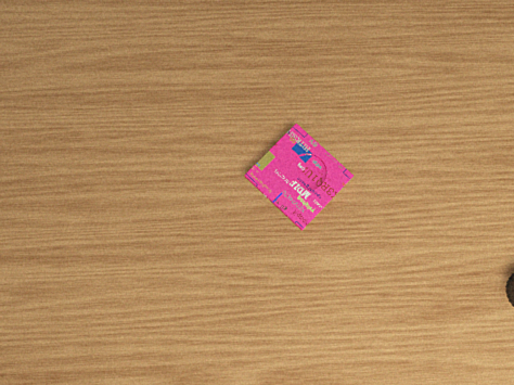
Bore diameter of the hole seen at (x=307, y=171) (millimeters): 31 millimeters
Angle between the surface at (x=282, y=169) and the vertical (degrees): 90°
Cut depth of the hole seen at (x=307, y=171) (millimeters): 4 millimeters
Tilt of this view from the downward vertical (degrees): 12°
